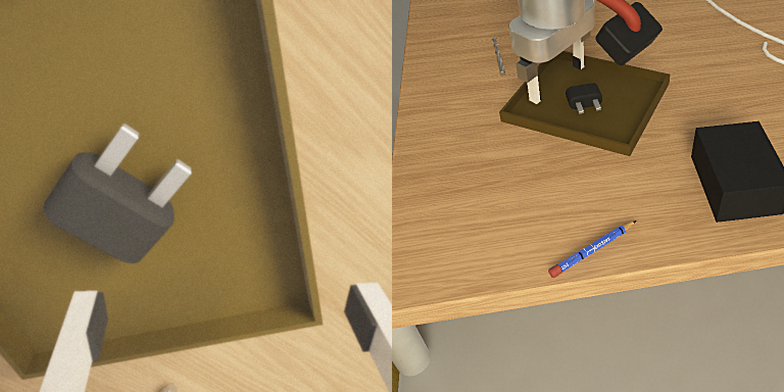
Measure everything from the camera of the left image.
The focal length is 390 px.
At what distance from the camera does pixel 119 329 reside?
0.196 m

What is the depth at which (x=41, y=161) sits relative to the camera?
0.147m

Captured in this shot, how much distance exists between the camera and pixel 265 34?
11.6cm

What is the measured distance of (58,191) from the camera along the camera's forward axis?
134 mm

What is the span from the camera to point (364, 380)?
22.4 centimetres

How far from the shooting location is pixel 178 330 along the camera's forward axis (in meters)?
0.192

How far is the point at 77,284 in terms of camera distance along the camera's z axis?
0.590 ft

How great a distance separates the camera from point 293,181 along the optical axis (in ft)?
0.450

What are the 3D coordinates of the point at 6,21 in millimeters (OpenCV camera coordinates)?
(-59, -54, 121)

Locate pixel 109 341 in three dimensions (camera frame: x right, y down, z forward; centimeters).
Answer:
(-4.4, 7.4, 19.8)

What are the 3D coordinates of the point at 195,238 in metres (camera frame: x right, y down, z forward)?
(0.000, 0.018, 0.166)

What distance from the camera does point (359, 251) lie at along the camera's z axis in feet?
0.569
